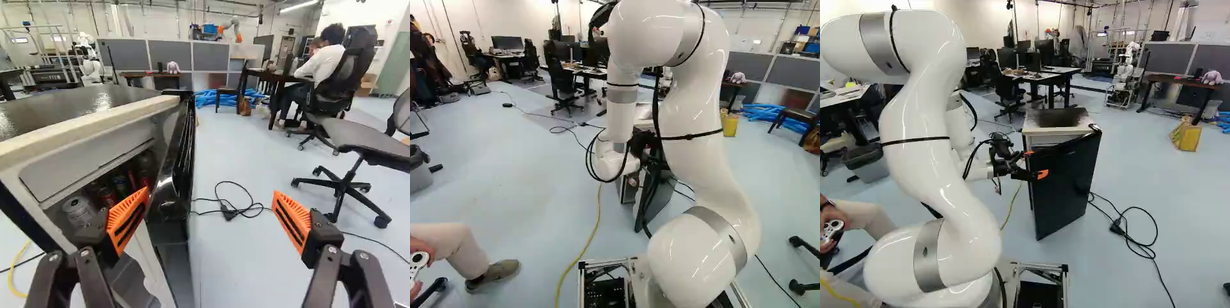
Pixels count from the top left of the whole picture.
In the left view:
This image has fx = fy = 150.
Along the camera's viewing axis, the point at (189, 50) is 311 centimeters out.
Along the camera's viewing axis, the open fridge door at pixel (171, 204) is 13 centimeters out.
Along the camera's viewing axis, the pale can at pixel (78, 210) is 41 centimeters out.
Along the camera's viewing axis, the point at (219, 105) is 338 centimeters out.
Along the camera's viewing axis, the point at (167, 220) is 13 centimeters out.
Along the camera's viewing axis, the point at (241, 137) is 211 centimeters out.
